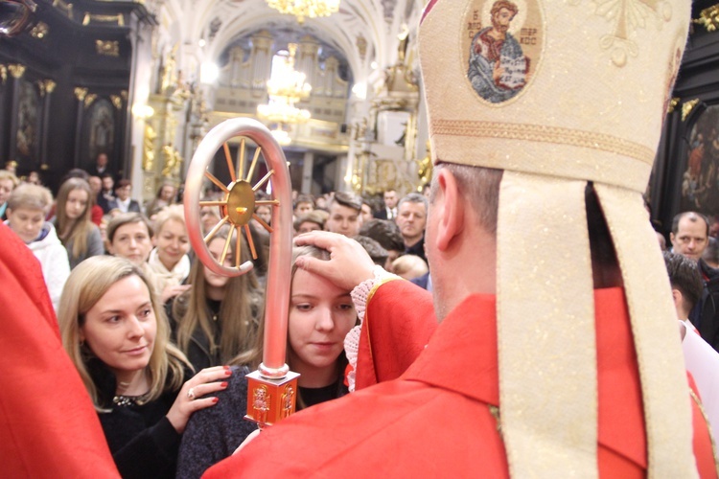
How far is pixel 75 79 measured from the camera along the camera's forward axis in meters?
13.6

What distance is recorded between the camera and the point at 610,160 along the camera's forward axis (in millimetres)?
999

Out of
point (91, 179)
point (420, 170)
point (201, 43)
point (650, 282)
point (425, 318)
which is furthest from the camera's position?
point (201, 43)

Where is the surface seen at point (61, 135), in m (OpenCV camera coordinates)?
(-6.32, -2.21, 13.48)

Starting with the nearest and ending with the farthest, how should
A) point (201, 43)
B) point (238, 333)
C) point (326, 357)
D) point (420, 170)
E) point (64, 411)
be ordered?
1. point (64, 411)
2. point (326, 357)
3. point (238, 333)
4. point (420, 170)
5. point (201, 43)

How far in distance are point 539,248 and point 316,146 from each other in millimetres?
29577

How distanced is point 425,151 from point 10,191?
10.7 m

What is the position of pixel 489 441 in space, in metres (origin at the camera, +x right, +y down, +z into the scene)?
(0.18, 0.28, 0.87)

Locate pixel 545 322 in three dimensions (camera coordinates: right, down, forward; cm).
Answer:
(26, 12, 90)

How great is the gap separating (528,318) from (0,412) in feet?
3.23

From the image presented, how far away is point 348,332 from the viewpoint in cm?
183

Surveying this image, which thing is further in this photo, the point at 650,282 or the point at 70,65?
the point at 70,65

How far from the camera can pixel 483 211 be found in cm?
101

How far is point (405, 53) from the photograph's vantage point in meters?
17.2

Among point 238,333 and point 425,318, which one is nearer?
point 425,318

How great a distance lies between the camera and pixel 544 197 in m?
0.95

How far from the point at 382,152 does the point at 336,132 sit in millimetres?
15560

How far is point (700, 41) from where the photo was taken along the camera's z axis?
717cm

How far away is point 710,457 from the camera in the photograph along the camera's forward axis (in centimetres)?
108

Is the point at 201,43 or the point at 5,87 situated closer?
the point at 5,87

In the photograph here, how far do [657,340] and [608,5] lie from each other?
0.52 metres

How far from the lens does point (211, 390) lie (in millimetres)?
1889

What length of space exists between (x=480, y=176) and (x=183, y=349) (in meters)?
2.15
